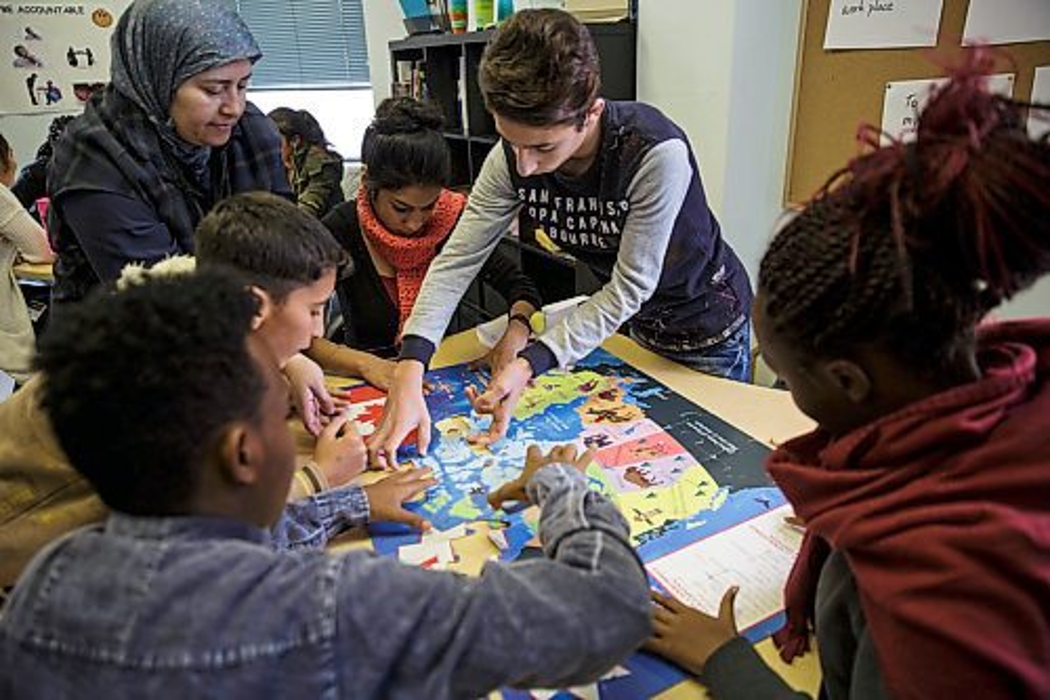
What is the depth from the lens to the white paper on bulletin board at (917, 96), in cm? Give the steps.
Opposite edges: (881, 109), (1011, 96)
Real size across the view ≈ 33.3 cm
Apparent size = √((1011 − 881)² + (109 − 96)²) = 131 px
Focal length ≈ 740 px
Depth = focal length × real size / apparent size = 740 × 33.3 / 131 = 188.1 cm
